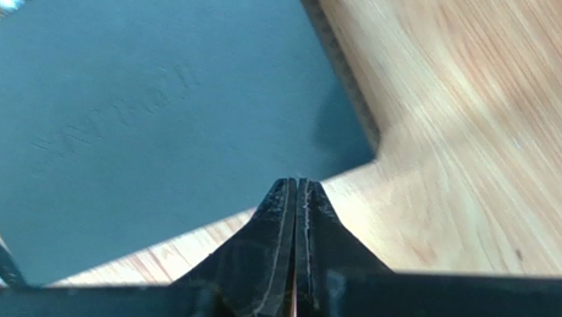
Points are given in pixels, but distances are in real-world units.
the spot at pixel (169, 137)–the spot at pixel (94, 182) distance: 38 millimeters
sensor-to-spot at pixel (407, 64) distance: 180 millimeters
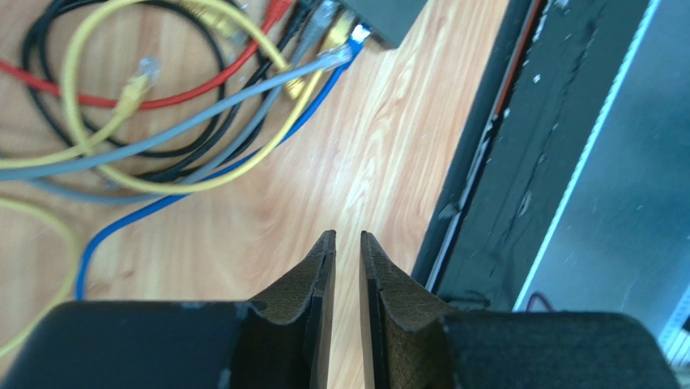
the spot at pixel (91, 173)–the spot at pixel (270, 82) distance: 144 millimeters
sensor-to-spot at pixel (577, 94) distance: 355 millimeters
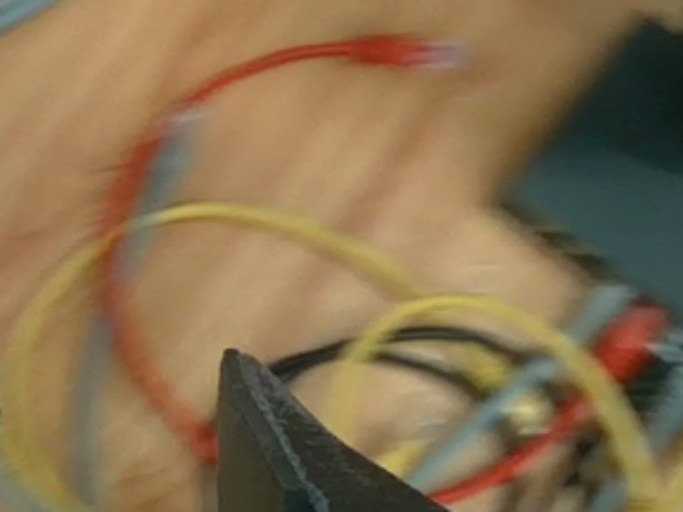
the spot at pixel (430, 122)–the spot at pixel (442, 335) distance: 90 millimeters
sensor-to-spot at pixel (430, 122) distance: 447 millimeters
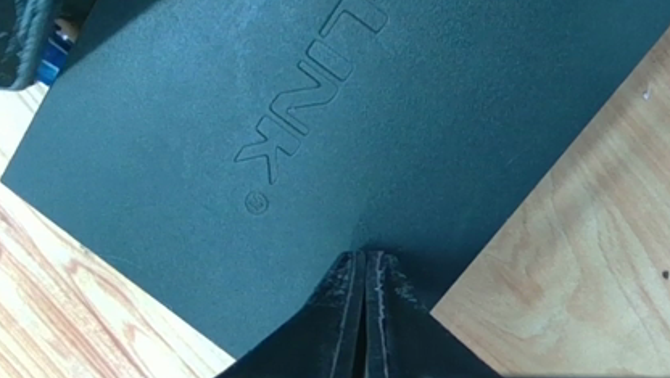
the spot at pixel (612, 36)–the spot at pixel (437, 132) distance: 39 millimeters
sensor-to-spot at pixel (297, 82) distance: 146 millimeters
